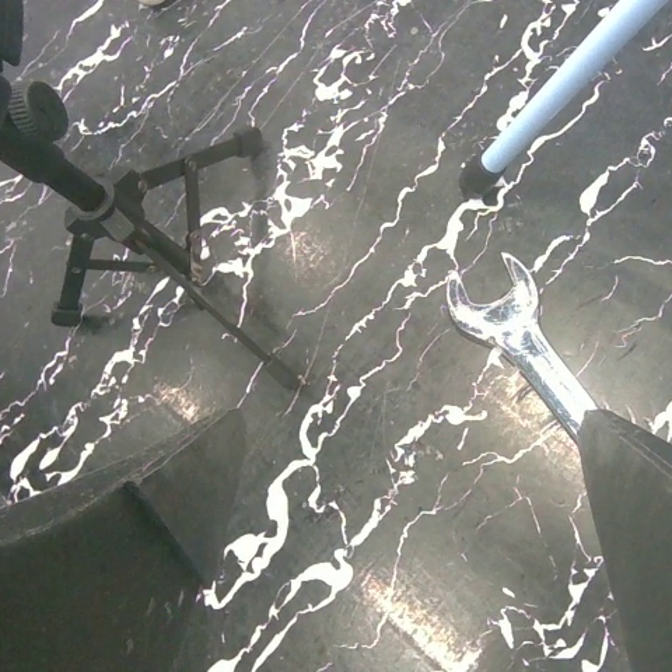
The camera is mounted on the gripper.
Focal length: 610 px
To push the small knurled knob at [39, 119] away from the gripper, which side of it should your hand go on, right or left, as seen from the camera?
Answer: right
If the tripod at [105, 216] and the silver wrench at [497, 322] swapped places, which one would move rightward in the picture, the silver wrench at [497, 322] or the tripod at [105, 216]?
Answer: the tripod
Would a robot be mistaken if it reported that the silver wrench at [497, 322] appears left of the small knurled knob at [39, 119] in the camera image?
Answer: yes
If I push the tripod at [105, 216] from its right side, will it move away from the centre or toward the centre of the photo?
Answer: away from the centre
